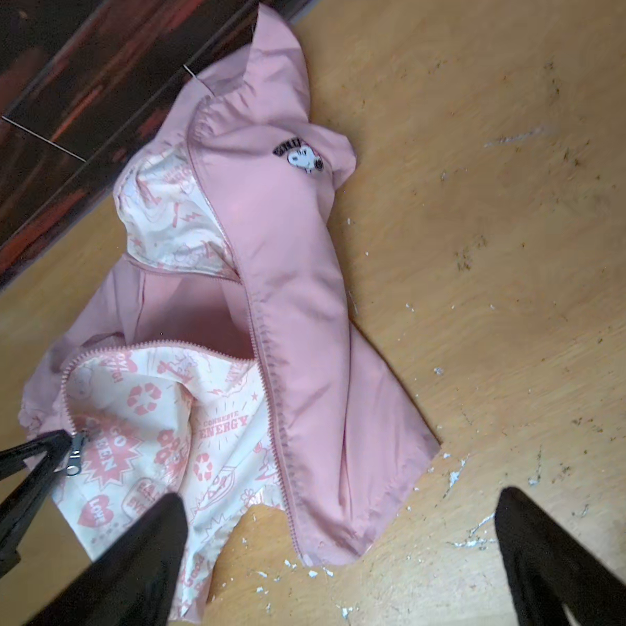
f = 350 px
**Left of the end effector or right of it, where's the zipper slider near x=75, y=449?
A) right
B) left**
B

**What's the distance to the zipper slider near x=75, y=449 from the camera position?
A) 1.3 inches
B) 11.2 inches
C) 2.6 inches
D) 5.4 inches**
B

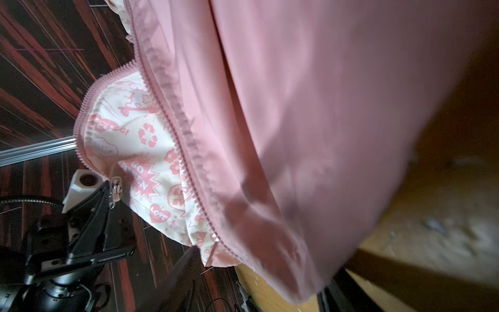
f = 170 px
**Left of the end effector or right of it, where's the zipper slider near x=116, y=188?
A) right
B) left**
B

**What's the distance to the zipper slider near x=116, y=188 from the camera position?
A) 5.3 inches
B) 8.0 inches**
B

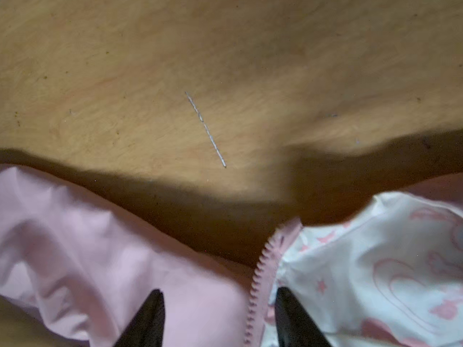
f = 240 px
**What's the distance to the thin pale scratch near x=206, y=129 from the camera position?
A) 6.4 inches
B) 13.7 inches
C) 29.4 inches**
A

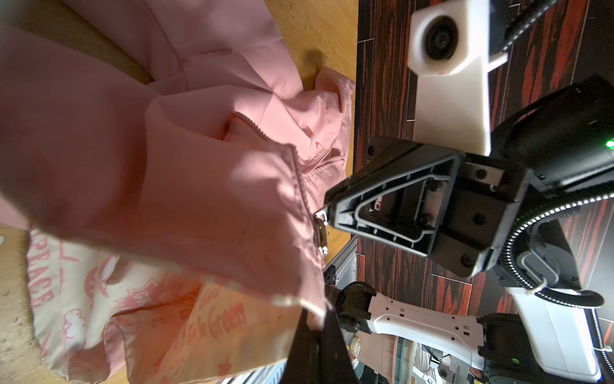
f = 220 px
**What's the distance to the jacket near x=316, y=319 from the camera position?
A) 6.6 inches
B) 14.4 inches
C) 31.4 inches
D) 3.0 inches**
D

